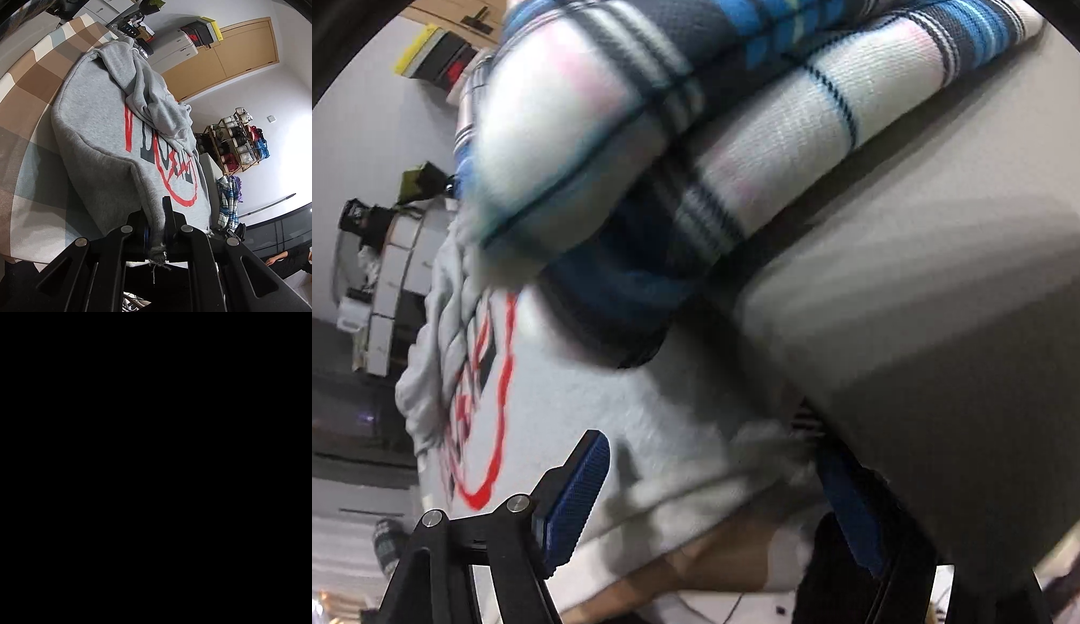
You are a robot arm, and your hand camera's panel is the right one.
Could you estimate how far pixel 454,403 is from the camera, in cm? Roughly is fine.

Looks like 29cm.

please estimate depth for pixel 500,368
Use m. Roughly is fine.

Maybe 0.23m.

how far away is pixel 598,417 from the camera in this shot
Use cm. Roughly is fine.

Close to 15cm.

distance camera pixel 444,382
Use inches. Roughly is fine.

12in or so.

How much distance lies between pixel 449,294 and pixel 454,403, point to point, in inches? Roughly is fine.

Close to 5in.

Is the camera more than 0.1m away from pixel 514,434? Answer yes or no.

yes

